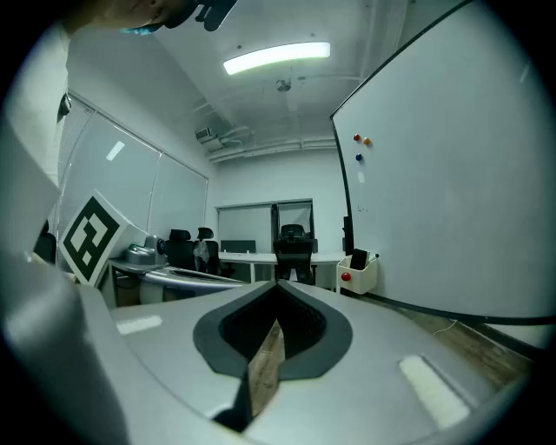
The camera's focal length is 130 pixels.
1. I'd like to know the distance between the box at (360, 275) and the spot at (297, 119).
Approximately 2943 mm
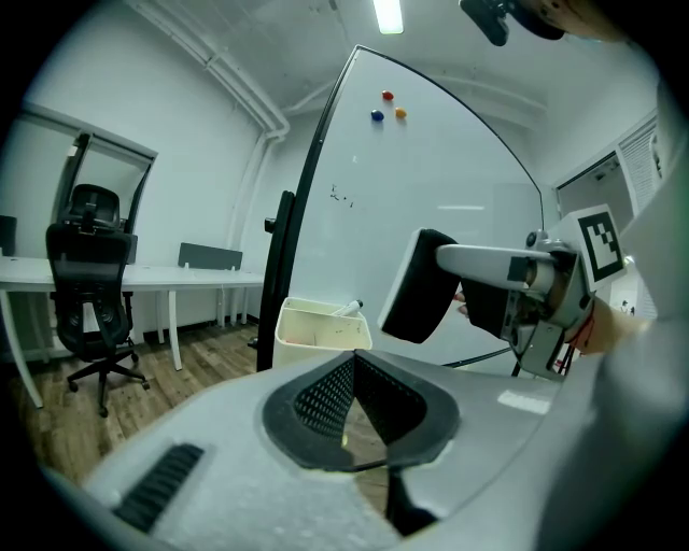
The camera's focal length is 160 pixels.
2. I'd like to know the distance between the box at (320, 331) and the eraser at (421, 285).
Approximately 150 mm
